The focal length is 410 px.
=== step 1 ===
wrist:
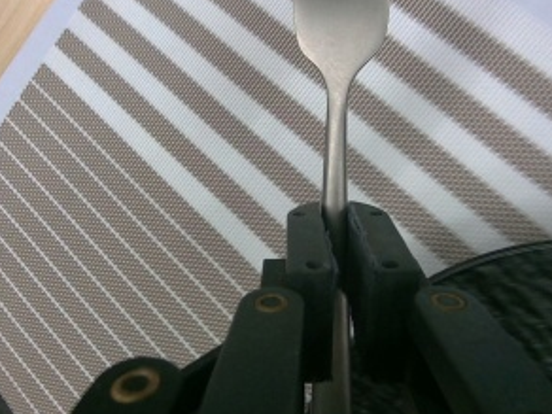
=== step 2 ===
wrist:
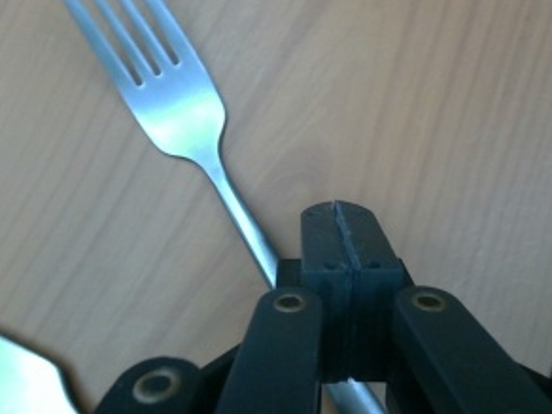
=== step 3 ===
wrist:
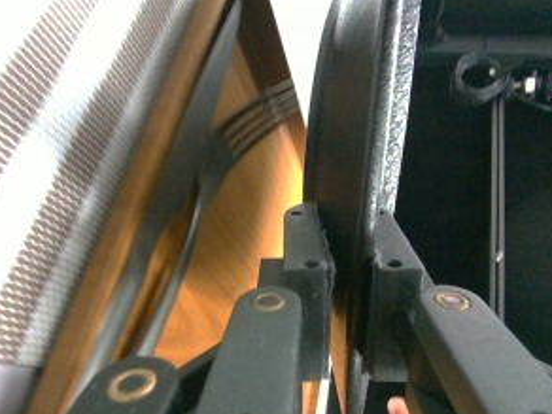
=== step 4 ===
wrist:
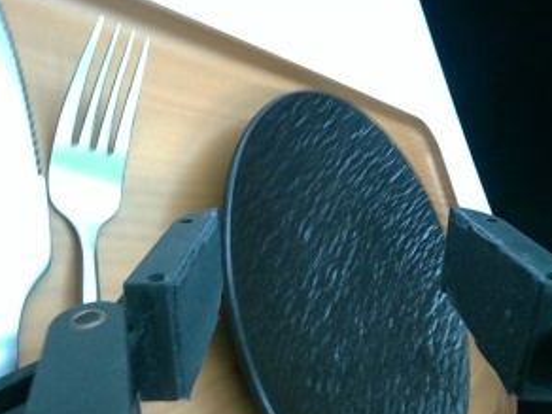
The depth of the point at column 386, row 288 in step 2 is 7 cm.
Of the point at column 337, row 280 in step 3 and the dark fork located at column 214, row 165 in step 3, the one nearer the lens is the point at column 337, row 280 in step 3.
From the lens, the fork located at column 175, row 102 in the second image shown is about 12 cm away.
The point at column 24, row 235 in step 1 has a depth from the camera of 24 cm.
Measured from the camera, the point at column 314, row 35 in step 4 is 30 cm away.
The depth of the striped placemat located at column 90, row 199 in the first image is 22 cm.
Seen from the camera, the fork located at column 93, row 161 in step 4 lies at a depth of 15 cm.
